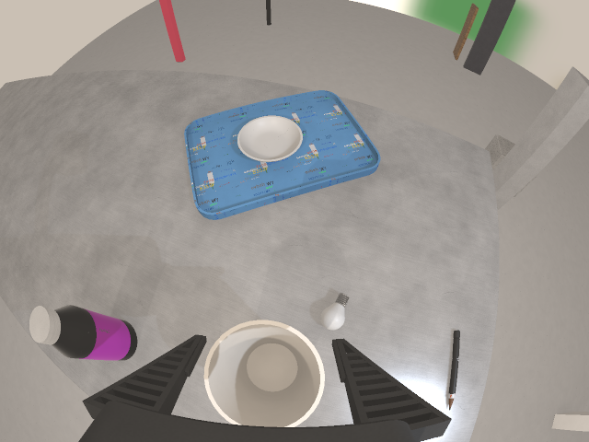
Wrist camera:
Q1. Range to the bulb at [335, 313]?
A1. Close to 9.6 inches.

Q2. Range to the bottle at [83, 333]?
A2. Close to 6.3 inches.

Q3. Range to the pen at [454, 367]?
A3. Close to 8.9 inches.

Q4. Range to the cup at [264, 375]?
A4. Close to 9.1 inches.

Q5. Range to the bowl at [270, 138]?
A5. Close to 14.4 inches.

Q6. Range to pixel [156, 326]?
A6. Close to 9.9 inches.

